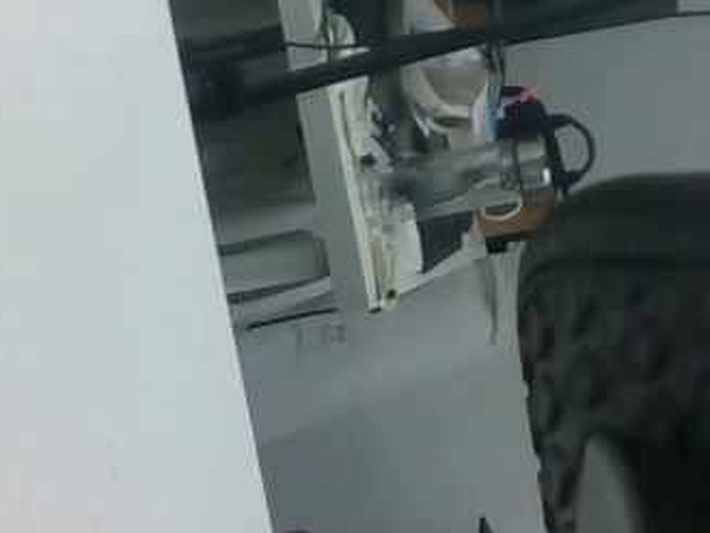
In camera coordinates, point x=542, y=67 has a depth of 265 cm.
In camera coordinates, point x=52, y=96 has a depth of 60 cm.
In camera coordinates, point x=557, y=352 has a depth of 12 cm.
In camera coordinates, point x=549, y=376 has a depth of 13 cm.
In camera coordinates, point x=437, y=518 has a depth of 284 cm.
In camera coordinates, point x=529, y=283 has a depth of 13 cm.
